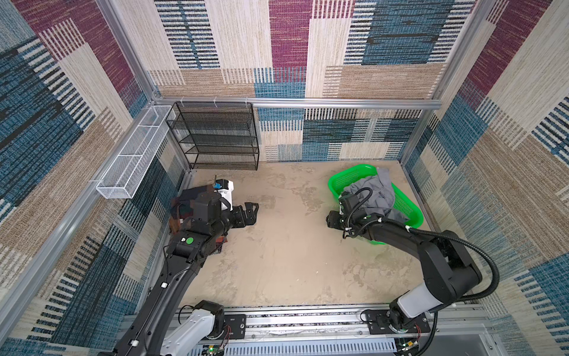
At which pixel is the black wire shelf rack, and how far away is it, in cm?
(231, 142), 116.8 cm
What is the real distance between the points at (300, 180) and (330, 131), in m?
0.291
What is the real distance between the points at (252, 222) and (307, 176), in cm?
58.9
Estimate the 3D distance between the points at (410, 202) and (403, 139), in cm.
39.2
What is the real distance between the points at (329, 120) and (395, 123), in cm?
32.8
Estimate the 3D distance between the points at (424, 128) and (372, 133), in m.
0.236
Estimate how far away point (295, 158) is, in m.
1.259
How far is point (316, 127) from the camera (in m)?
1.111
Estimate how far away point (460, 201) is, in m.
0.870
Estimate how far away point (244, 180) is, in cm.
116.5
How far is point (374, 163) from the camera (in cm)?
124.9
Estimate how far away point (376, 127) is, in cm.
112.1
